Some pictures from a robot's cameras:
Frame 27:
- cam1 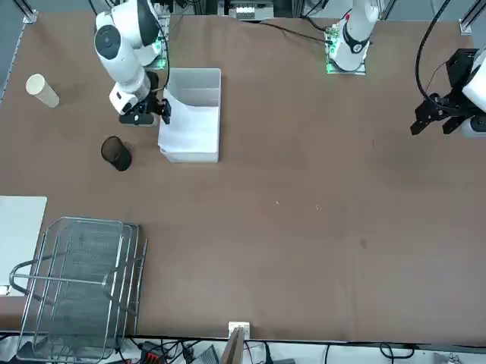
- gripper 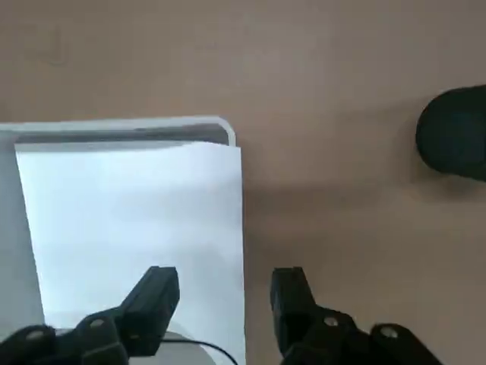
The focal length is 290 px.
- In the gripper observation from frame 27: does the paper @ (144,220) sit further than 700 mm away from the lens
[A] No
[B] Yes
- A
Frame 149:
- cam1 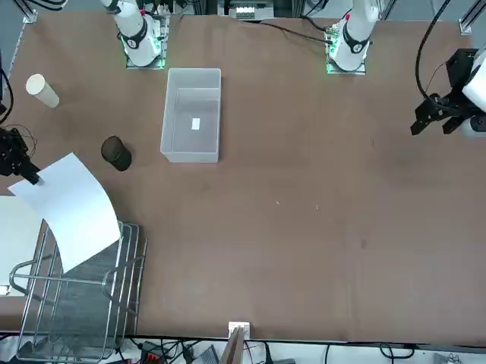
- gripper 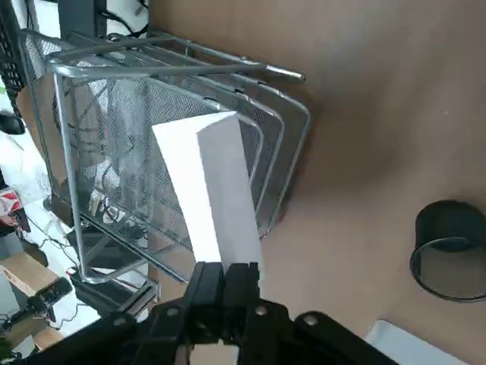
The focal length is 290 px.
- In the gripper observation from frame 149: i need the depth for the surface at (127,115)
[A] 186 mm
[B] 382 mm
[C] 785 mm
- B
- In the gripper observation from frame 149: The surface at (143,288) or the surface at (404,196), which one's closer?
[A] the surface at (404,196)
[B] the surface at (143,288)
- A
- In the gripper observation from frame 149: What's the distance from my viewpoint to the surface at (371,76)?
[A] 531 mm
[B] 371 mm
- B
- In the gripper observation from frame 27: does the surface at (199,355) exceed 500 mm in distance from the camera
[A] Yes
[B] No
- B
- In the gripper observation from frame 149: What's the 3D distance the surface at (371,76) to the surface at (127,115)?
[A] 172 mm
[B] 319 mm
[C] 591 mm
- B
